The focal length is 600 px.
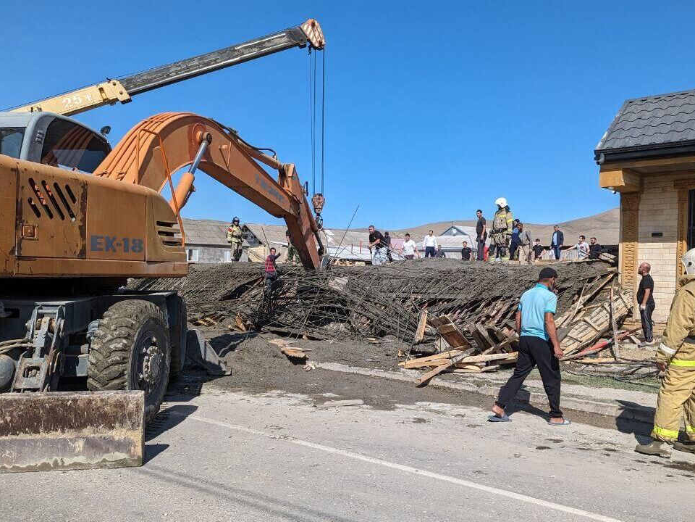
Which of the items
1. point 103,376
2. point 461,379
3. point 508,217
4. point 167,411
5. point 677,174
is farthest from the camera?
point 508,217

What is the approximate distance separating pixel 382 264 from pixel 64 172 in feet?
39.8

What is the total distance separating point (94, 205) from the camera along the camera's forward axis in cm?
638

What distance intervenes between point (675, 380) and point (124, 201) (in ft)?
19.8

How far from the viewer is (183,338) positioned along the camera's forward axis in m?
9.09

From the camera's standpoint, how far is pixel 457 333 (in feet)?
33.9

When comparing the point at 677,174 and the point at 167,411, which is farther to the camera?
the point at 677,174

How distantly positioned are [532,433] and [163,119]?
6203 millimetres

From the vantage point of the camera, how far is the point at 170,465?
523 centimetres

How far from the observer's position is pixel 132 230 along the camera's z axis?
23.0 feet

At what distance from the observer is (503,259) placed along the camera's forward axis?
59.1 feet

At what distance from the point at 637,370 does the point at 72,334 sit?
831 centimetres

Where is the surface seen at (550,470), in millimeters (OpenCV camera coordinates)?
(1774, 1832, 5151)

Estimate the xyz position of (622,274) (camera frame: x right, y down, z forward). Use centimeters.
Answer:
(589, 29, 1253)

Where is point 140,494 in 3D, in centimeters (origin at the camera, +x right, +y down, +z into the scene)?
(-152, 172, 458)

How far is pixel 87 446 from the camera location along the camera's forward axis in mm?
5143

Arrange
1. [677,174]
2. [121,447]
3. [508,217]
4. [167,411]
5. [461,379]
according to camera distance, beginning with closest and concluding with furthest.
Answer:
[121,447] → [167,411] → [461,379] → [677,174] → [508,217]

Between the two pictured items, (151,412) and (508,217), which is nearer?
(151,412)

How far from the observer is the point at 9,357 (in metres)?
5.88

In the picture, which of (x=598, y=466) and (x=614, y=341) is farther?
(x=614, y=341)

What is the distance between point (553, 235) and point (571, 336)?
10492 millimetres

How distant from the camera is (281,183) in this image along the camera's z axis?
1285 centimetres

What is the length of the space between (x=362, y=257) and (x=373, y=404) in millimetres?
15925
